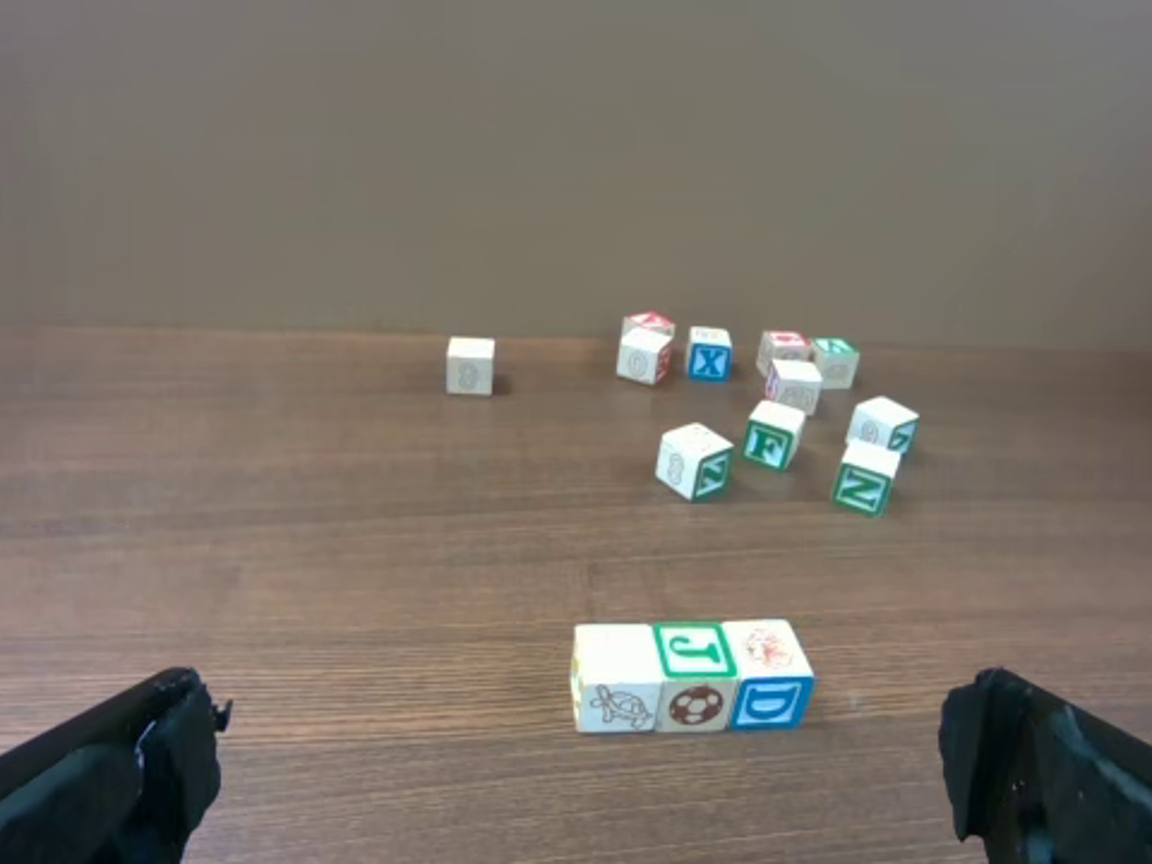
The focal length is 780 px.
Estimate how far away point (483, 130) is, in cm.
55.6
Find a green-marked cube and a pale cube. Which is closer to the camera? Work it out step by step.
Green-marked cube: at (776, 421), depth ~ 48.3 cm
Pale cube: at (618, 668), depth ~ 29.8 cm
Depths: 29.8 < 48.3
Closer to the camera: pale cube
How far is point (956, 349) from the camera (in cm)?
69.8
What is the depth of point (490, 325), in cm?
63.3
